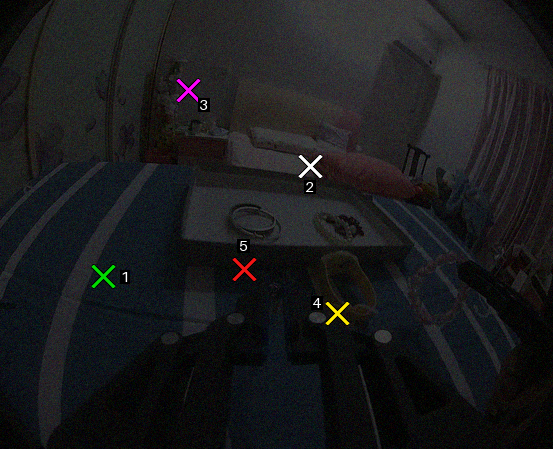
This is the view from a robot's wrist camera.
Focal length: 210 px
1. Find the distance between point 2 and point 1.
That's roughly 1.63 metres.
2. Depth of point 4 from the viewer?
Approximately 0.19 metres.
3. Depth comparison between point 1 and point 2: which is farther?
It would be point 2.
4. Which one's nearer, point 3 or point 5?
Looks like point 5.
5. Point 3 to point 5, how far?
I get 2.21 metres.
